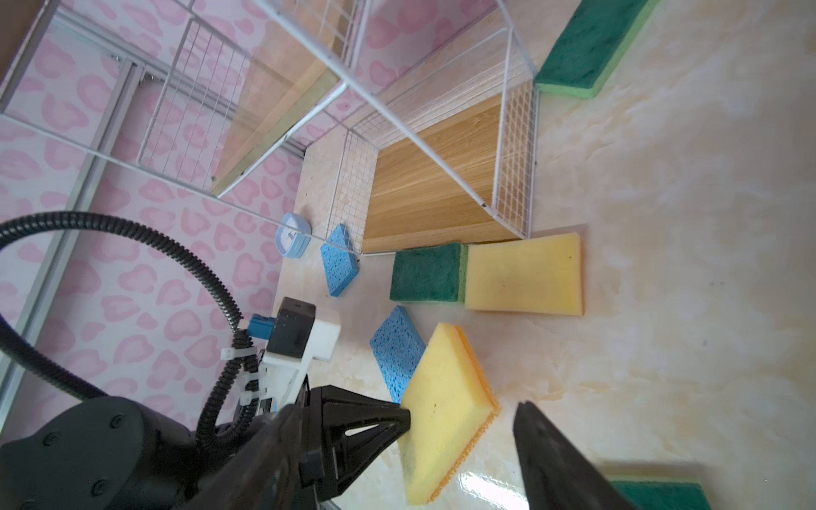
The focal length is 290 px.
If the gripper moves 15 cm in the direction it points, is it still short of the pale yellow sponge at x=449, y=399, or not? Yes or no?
no
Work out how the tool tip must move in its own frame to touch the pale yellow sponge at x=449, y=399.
You'd move 2.9 cm right, 8.3 cm down and 7.3 cm forward.
